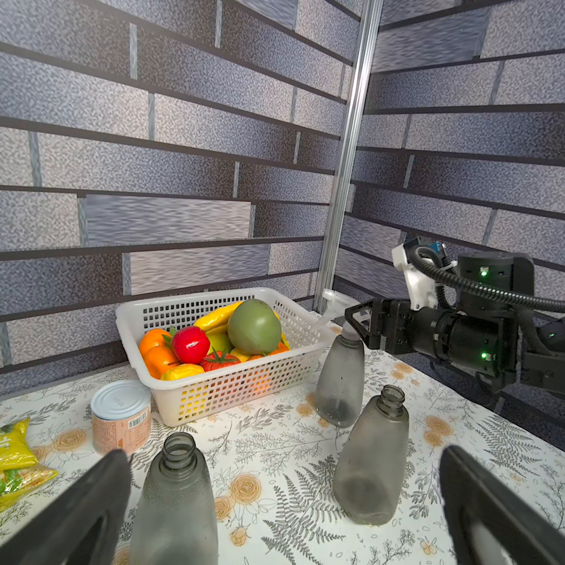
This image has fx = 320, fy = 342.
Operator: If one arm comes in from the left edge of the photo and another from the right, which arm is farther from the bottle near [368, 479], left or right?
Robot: left
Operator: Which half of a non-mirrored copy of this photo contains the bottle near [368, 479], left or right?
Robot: right
